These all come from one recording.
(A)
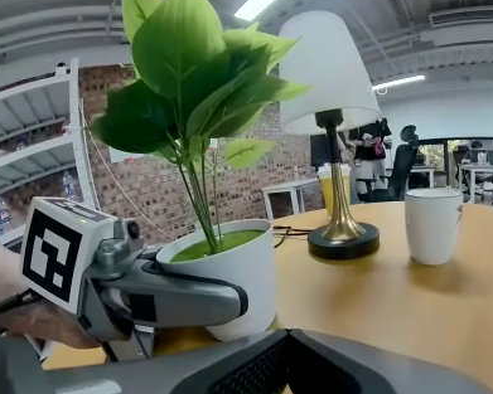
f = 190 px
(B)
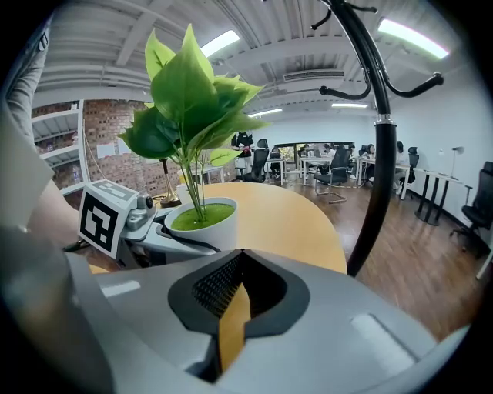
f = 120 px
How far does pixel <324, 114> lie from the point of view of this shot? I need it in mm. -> 3575mm
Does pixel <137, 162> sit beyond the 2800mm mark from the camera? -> no
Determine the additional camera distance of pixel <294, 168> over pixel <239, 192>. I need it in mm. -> 4733mm
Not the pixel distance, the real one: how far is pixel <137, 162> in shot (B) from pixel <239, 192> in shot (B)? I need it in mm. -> 2257mm
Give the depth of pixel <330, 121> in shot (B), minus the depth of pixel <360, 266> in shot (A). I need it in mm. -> 3375mm
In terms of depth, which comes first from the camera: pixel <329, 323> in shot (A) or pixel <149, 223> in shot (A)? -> pixel <329, 323> in shot (A)
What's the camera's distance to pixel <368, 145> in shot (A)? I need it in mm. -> 1978mm
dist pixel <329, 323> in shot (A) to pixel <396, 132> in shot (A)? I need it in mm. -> 5426mm
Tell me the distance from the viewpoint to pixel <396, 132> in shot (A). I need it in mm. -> 3891mm
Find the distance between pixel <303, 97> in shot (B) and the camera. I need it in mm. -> 3294mm
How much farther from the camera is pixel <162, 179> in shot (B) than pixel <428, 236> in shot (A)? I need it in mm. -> 2000mm
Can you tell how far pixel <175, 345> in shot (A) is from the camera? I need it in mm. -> 168mm
